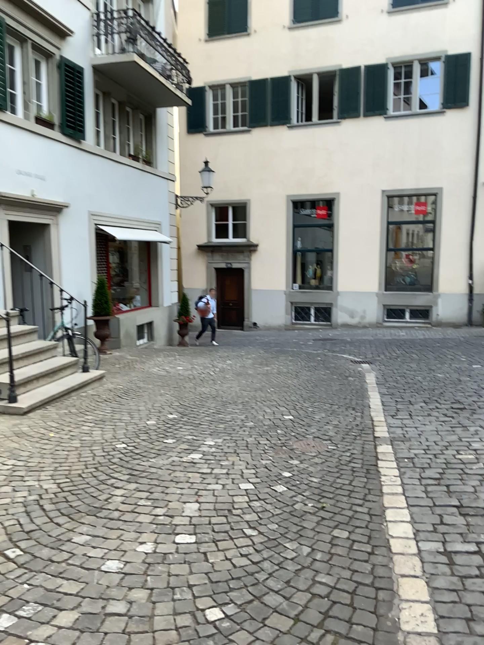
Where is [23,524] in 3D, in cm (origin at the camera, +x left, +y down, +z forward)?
(128, 119, 312)

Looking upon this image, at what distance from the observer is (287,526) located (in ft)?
10.2

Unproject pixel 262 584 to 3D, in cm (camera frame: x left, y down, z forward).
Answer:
(-9, 125, 253)

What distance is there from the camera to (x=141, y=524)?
10.2ft

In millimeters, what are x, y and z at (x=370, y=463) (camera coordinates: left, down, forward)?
(-998, 1120, 4188)

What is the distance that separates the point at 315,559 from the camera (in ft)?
9.06

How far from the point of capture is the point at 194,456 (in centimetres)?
435

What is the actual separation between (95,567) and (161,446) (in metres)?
1.95

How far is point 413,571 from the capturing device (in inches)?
104

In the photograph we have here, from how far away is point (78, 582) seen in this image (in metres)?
2.52

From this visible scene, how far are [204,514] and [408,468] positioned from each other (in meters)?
1.69

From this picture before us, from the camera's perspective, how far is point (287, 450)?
14.7 feet

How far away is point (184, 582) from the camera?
2523 mm

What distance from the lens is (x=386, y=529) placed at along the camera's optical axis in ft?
10.1
